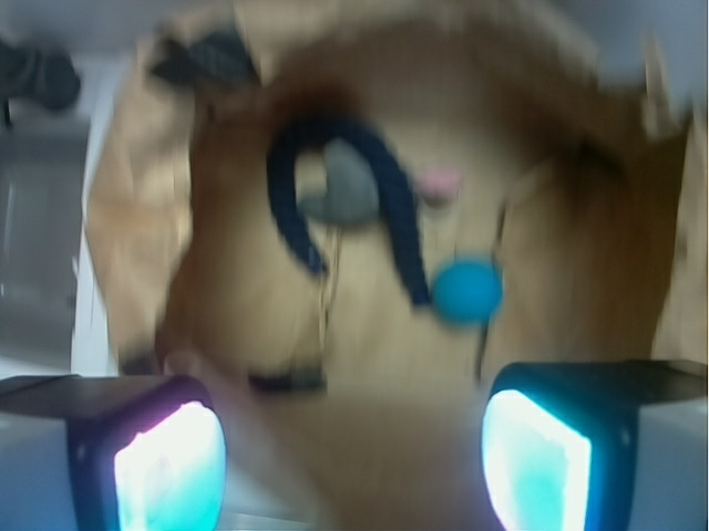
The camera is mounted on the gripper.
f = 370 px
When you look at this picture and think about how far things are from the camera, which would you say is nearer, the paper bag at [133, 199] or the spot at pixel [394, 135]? paper bag at [133, 199]
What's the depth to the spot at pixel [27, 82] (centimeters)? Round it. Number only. 23
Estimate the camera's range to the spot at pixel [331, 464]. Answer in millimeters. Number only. 237
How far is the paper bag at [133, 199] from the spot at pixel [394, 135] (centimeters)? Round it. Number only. 16
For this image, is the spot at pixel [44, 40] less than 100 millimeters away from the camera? no
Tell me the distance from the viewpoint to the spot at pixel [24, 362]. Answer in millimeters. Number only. 266
